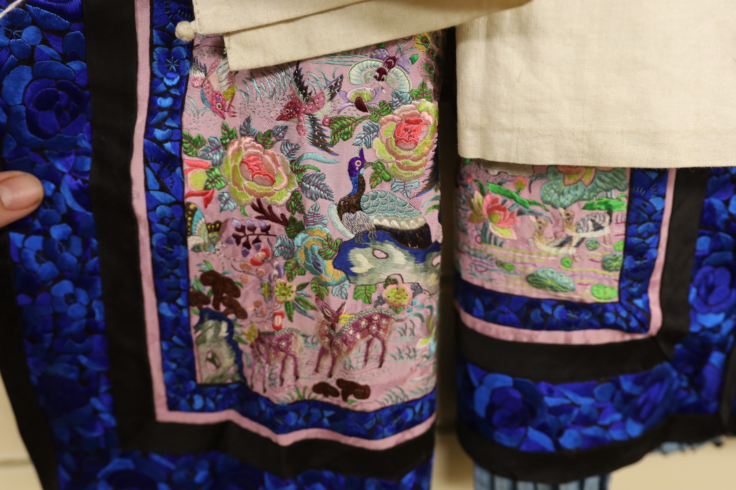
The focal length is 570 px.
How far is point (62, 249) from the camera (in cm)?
28.3
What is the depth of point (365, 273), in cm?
26.8
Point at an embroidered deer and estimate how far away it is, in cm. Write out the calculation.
Position in the image: (352, 333)
Edges: (319, 341), (397, 319)
Size in pixels = sqrt((397 - 319)**2 + (341 - 319)**2) = 81 px
Real size ~ 4.0 cm
Depth = focal length * real size / size in pixels = 570 * 4.0 / 81 = 28.1 cm
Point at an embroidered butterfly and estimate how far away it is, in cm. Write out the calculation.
Position in the image: (382, 70)
Edges: (350, 69), (410, 71)
Size in pixels = sqrt((410 - 350)**2 + (71 - 69)**2) = 60 px
Real size ~ 2.6 cm
Depth = focal length * real size / size in pixels = 570 * 2.6 / 60 = 24.7 cm
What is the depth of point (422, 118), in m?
0.248
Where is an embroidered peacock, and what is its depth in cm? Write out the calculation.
Position in the image: (378, 211)
Edges: (347, 195), (431, 242)
Size in pixels = sqrt((431 - 347)**2 + (242 - 195)**2) = 96 px
Real size ~ 4.4 cm
Depth = focal length * real size / size in pixels = 570 * 4.4 / 96 = 26.1 cm
